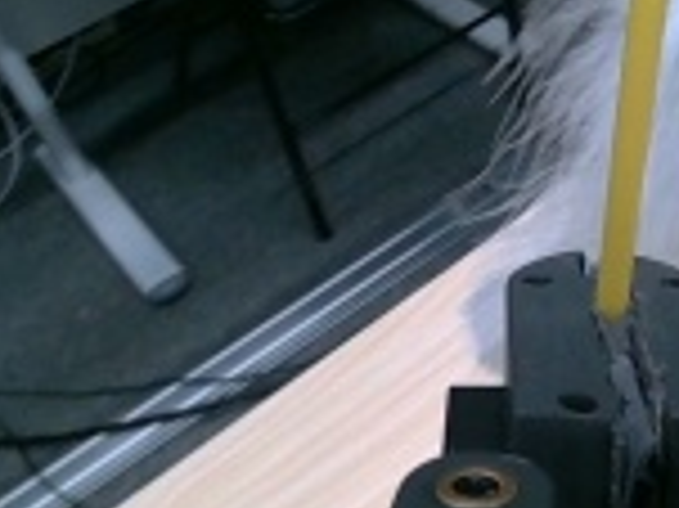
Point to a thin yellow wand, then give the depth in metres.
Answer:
[645,20], 0.088 metres

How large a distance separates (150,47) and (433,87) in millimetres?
658

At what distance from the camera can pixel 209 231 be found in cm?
166.8

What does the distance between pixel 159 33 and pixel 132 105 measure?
0.243 meters

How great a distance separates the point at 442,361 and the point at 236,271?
1.077 m

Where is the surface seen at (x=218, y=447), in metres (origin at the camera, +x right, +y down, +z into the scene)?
(-0.061, 0.102, 0.528)

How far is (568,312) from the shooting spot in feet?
0.336

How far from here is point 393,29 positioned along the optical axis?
1957mm

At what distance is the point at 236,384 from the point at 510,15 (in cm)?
72.0

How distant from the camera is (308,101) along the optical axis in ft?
6.081

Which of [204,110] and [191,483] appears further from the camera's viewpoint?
[204,110]

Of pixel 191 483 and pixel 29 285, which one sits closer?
pixel 191 483

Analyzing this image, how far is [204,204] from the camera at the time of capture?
1.722 m

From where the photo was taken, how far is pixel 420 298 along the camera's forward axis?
1.852 ft

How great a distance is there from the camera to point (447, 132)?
66.65 inches

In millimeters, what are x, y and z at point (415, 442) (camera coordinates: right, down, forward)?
(40, 96, 494)

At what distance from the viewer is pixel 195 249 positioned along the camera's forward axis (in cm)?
164.7

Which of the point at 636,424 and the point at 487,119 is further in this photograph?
the point at 487,119
